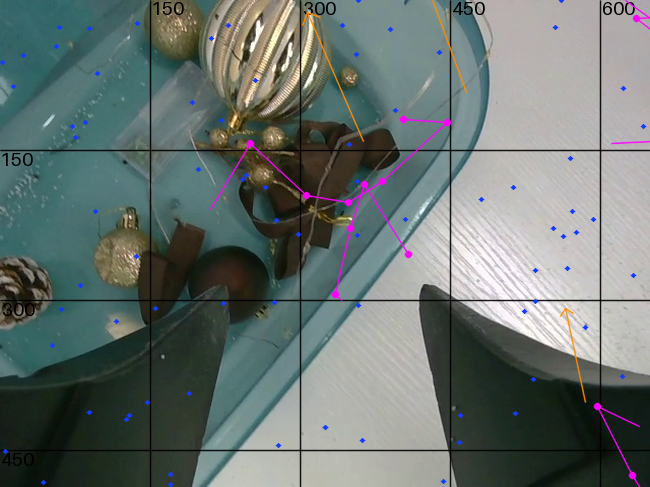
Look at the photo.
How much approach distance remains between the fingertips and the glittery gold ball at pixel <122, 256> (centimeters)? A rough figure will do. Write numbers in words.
Seven centimetres
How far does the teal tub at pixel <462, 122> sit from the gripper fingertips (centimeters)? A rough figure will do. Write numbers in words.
Eleven centimetres
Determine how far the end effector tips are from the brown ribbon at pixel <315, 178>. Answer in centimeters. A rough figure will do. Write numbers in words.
Eleven centimetres
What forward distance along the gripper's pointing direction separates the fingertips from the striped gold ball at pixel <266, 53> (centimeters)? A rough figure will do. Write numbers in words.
Thirteen centimetres
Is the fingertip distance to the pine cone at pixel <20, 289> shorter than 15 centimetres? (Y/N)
N
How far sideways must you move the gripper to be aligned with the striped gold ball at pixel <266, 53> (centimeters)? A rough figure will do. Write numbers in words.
Left three centimetres
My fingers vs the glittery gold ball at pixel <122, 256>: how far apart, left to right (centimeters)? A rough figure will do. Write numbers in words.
Left twelve centimetres
